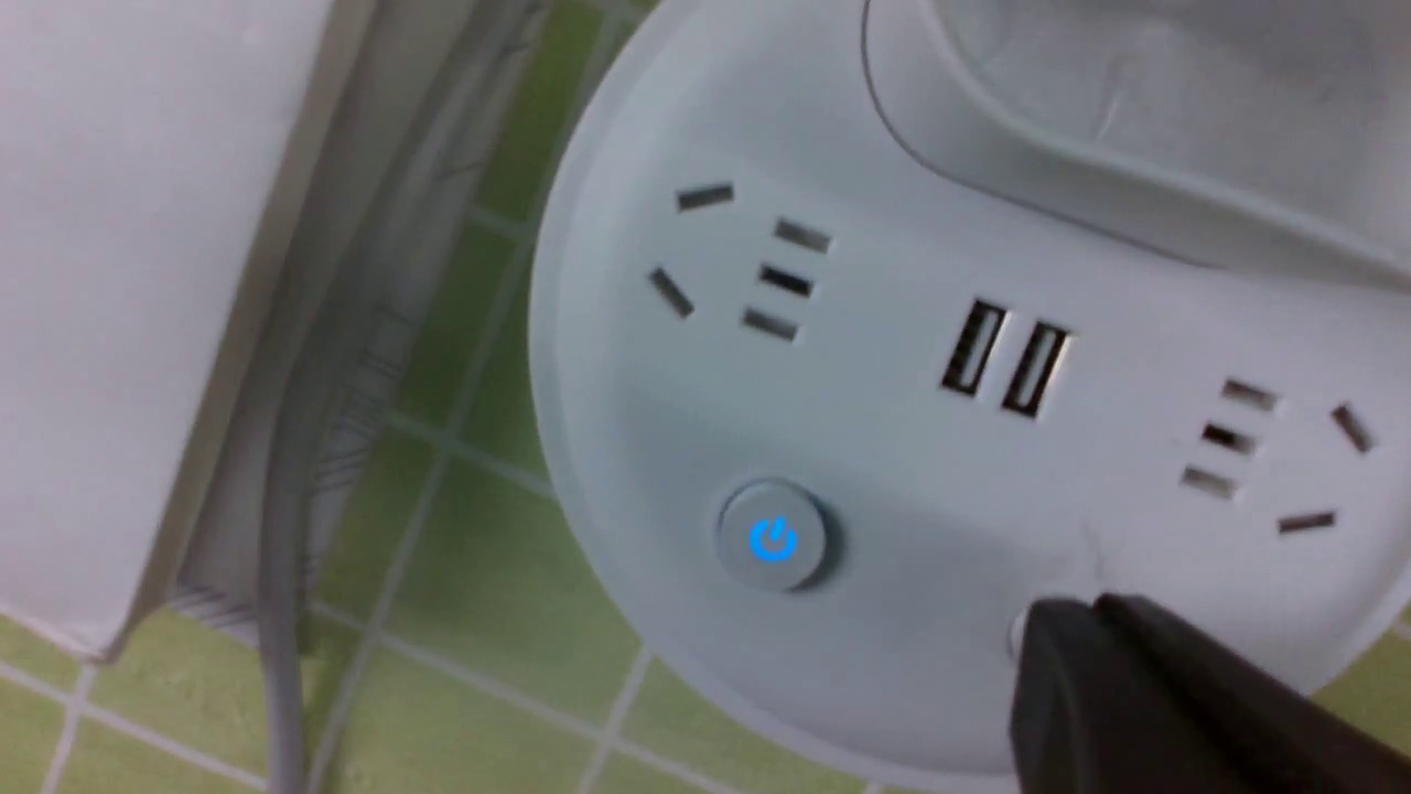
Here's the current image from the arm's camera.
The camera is 17 cm above the work surface.
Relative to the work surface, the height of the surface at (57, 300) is 4 cm.
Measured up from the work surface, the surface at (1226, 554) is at 3 cm.
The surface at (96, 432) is 4 cm above the work surface.
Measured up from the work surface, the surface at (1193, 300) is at 3 cm.
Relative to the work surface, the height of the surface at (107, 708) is 0 cm.
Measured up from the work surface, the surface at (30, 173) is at 4 cm.
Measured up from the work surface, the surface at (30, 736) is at 0 cm.
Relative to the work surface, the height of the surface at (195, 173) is 4 cm.
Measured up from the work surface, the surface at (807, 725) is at 3 cm.
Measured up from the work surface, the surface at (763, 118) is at 3 cm.
